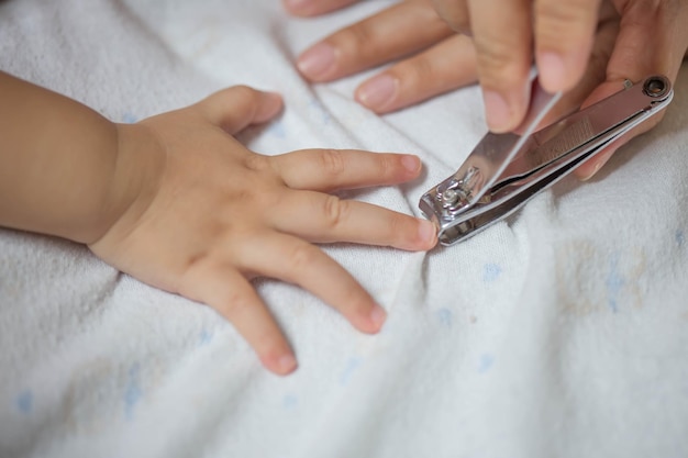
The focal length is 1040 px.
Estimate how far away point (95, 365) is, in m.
0.199
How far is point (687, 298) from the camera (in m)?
0.213
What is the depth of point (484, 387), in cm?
19.9
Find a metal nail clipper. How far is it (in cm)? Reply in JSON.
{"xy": [535, 157], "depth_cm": 21.5}
